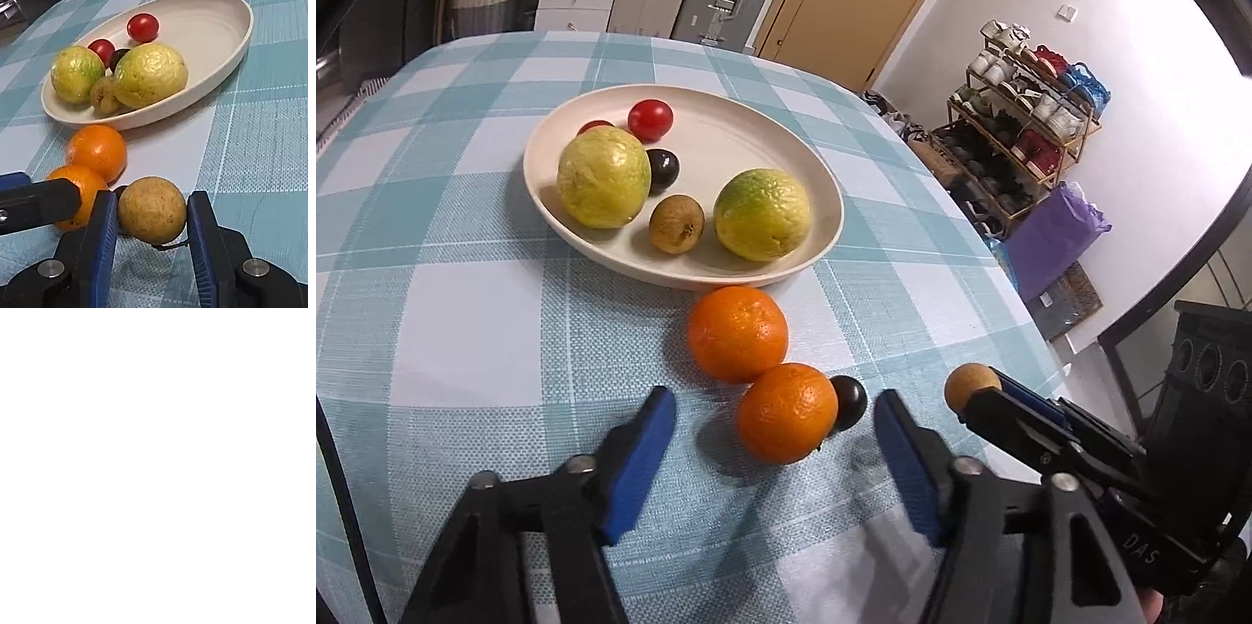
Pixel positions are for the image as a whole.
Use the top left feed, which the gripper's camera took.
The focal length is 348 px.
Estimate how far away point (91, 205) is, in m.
0.191
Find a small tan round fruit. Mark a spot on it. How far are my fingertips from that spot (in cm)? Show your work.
Where the fingertips would meet: pixel (153, 214), depth ≈ 12.9 cm
Small tan round fruit: pixel (152, 208), depth ≈ 12.2 cm
Forward = object depth − fingertip depth = 12.2 − 12.9 = -0.7 cm
Right of the fingertips ≈ 0.0 cm
Down from the fingertips ≈ -0.4 cm
Total distance = √(forward² + right² + down²) = √((-0.7)² + 0.0² + (-0.4)²) = 0.8 cm
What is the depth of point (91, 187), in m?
0.196
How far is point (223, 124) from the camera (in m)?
0.239
